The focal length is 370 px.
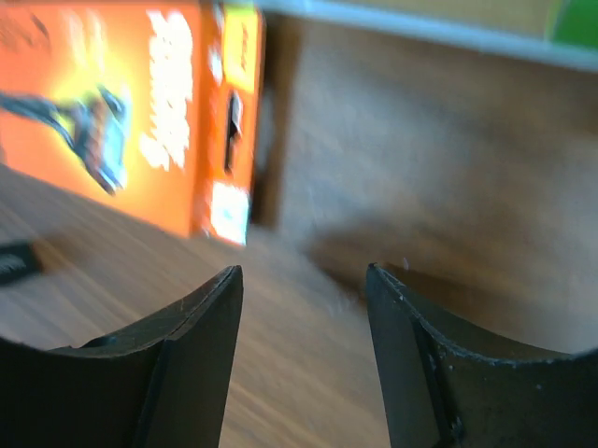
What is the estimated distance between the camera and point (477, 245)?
0.133 meters

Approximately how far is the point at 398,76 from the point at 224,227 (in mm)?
97

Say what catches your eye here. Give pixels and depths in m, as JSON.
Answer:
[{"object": "orange box", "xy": [121, 112], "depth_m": 0.178}]

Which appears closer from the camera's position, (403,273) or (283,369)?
(403,273)

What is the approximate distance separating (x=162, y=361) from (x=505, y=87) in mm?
127

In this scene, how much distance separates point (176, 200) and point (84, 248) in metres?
0.139

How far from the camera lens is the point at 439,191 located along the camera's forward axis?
136 millimetres

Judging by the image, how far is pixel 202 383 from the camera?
0.303 feet

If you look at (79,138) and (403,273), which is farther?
(79,138)

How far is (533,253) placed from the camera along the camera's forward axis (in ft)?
0.410

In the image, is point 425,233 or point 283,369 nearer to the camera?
point 425,233

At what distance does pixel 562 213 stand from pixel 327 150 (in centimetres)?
8.7

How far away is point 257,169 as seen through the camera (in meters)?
0.174

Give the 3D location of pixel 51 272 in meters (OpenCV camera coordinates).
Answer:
(-0.207, 0.034, 0.296)

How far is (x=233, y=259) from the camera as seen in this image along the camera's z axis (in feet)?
0.637

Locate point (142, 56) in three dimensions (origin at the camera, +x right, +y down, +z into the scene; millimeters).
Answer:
(-74, -78, 163)

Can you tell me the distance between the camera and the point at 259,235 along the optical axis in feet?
0.597

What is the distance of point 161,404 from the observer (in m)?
0.067
